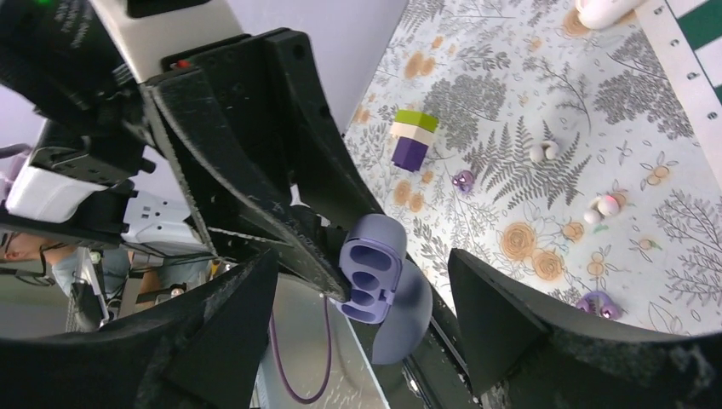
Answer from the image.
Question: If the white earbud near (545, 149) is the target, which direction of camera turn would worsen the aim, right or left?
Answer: left

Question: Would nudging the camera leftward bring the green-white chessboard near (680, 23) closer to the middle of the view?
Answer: no

